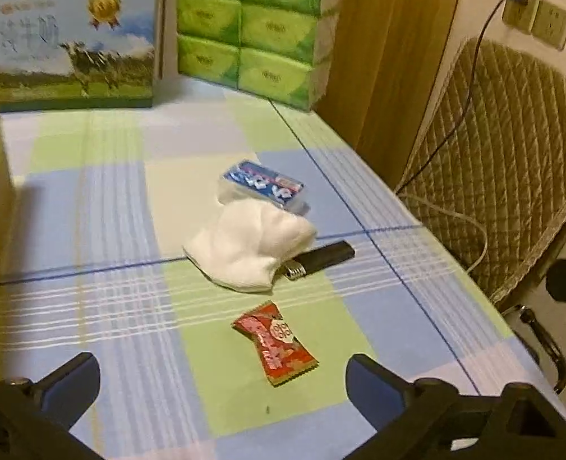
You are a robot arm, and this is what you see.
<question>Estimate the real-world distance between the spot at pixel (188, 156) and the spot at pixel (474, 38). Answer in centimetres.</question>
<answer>69.8 centimetres</answer>
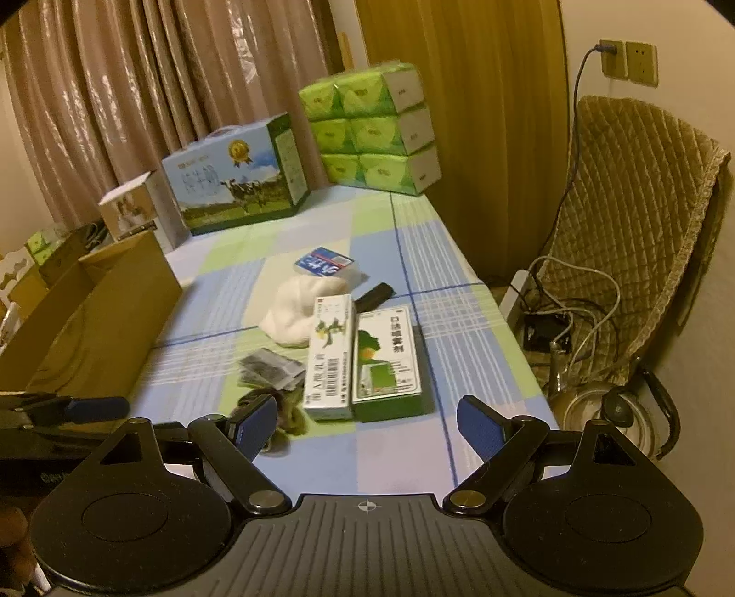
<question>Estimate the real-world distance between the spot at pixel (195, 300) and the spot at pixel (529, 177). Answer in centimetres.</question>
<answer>83.4 centimetres</answer>
